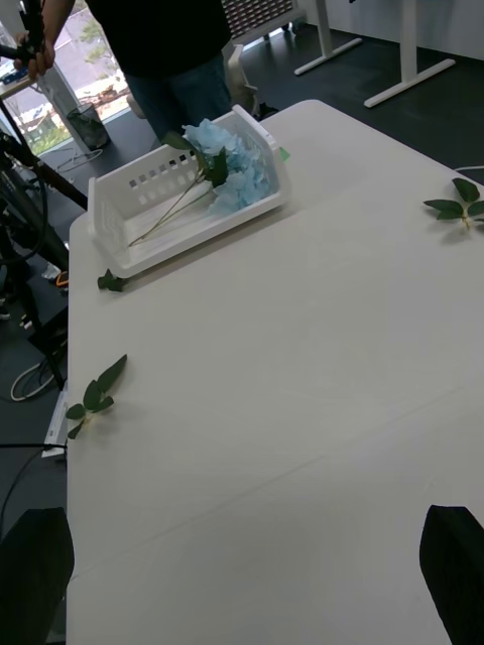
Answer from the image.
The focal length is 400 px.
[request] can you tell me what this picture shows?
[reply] a white table with a white basket holding a pale blue artificial-looking flower, some loose green leaf sprigs around it, and a person standing behind.
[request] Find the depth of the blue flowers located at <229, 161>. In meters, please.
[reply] 0.73m
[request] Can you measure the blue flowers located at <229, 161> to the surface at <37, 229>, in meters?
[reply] 0.64m
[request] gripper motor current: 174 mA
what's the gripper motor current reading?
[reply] 174 mA
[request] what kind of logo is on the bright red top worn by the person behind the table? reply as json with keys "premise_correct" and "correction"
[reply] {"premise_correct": false, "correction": "the person's top is black, not bright red"}
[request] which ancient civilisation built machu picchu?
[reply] the inca
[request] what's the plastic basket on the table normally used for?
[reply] holding and organising things
